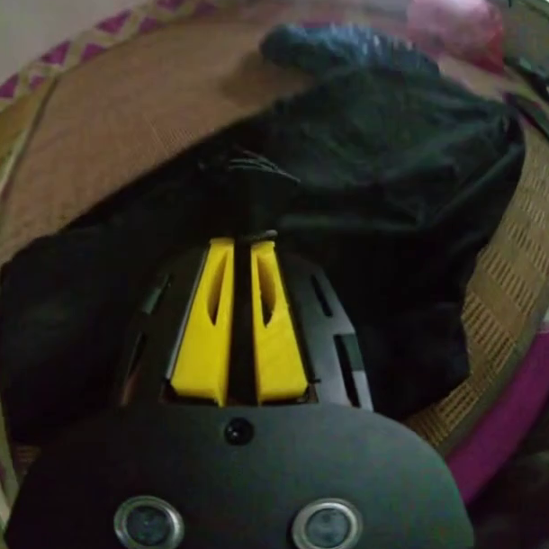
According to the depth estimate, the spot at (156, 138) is 326mm from the camera.
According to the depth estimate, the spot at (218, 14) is 838mm from the camera.
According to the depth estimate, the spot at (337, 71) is 314mm from the camera.
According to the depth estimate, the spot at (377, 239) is 196mm from the camera.
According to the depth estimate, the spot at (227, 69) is 427mm from the camera.
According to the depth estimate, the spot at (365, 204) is 213mm from the camera.
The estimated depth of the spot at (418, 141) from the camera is 248mm.
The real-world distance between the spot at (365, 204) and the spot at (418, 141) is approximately 132mm.
